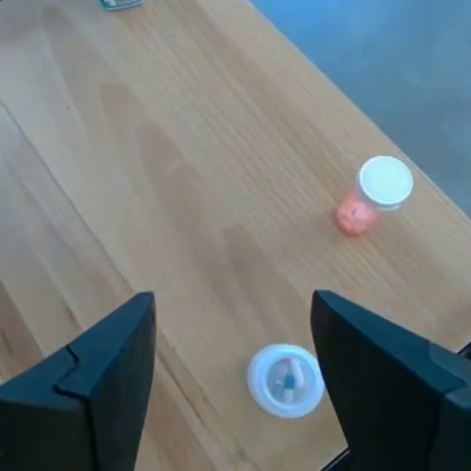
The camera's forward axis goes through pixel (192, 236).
From the gripper's fingertips, what is the position of the pink bottle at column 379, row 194, in m? Axes: x right, y down, z forward.
(0.078, -0.038, 0.099)
